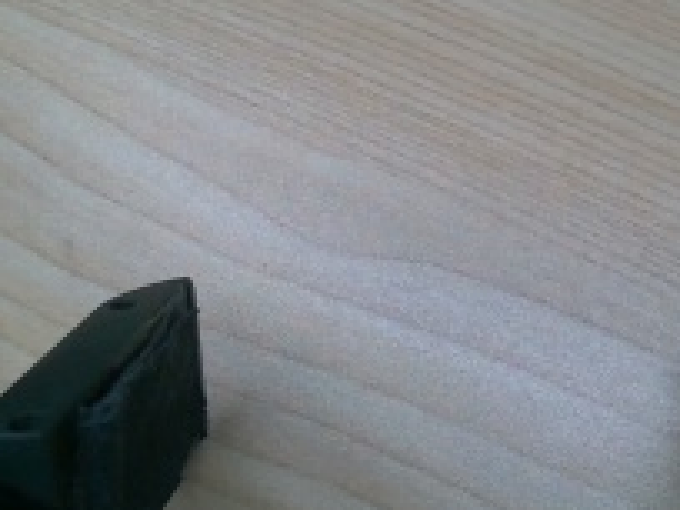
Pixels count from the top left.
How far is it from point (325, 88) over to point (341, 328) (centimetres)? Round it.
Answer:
5 cm
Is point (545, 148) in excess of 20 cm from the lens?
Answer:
nope
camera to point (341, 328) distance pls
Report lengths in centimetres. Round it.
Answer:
11 cm
